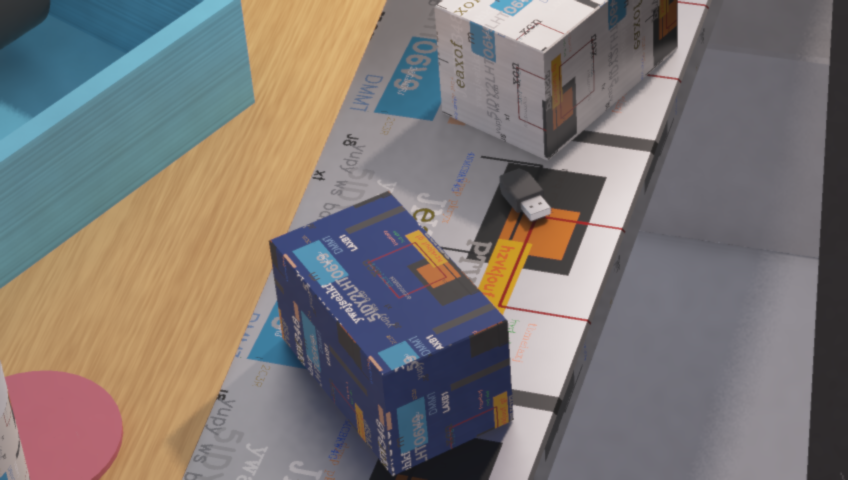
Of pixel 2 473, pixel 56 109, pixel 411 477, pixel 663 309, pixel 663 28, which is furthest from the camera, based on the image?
pixel 663 309

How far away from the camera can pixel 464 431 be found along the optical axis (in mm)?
1186

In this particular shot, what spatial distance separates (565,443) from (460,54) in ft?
3.321

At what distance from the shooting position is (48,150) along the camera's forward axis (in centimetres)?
128.3

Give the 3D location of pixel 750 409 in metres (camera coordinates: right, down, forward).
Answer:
(0.310, 0.161, 2.326)

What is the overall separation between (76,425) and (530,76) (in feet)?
1.017

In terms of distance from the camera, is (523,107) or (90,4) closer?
(523,107)

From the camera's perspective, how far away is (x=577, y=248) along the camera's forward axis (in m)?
1.293

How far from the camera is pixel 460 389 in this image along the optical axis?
1.167m

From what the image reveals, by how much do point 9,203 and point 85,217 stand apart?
0.203ft

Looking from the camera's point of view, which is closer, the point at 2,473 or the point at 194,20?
the point at 2,473

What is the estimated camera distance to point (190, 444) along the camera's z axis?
1.201 m

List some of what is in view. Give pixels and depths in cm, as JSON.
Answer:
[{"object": "USB stick", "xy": [524, 194], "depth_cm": 131.3}]

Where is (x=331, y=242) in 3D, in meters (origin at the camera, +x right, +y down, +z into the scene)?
(-0.046, 0.001, 1.206)

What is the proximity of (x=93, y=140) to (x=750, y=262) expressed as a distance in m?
1.281

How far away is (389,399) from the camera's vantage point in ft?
3.755

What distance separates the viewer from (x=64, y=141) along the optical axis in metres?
1.290

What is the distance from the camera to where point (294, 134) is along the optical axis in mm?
1380
